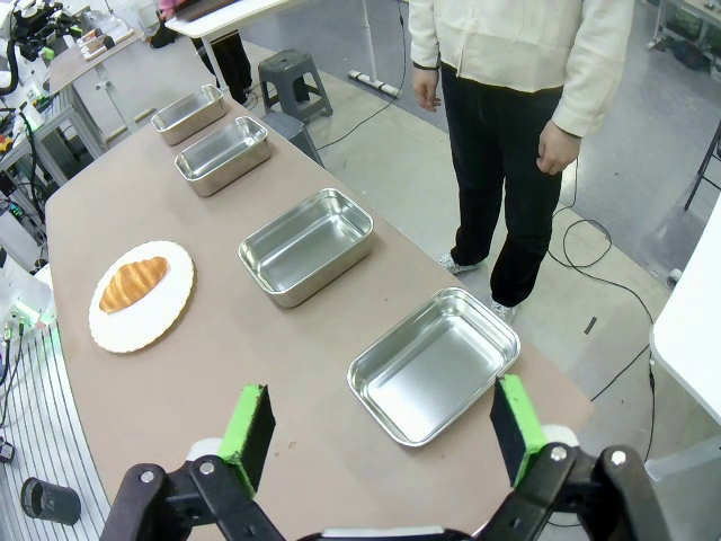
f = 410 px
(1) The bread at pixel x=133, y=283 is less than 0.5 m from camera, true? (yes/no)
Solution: No.
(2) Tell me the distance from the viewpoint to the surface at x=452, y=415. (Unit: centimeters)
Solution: Maybe 42.3 cm.
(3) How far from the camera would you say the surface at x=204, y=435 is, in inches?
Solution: Looks like 19.1 in.
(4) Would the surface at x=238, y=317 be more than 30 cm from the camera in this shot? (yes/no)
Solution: Yes.
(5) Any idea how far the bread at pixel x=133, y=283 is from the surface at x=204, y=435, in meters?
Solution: Roughly 0.297 m in a straight line.
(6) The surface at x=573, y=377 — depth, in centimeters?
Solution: Roughly 130.3 cm.
